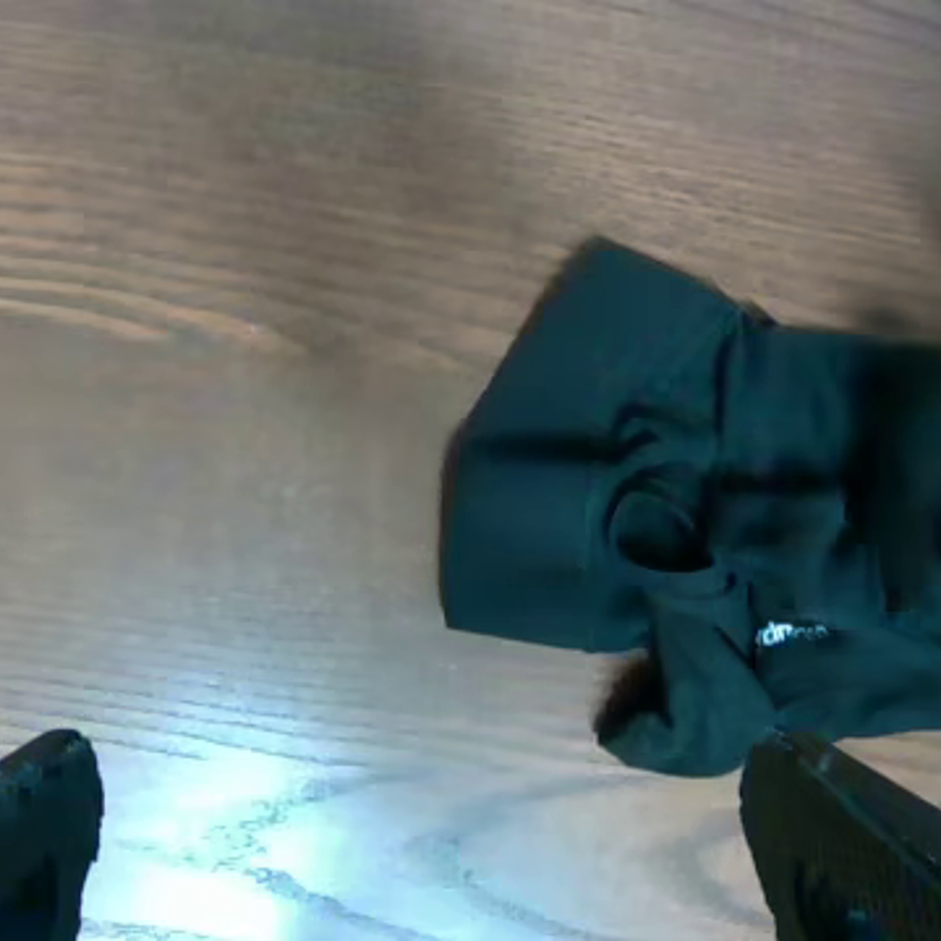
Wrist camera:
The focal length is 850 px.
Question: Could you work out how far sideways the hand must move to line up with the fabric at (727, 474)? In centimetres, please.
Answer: right by 14.2 cm

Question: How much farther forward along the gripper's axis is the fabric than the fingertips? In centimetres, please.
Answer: roughly 28.4 cm

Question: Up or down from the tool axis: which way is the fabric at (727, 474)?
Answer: down

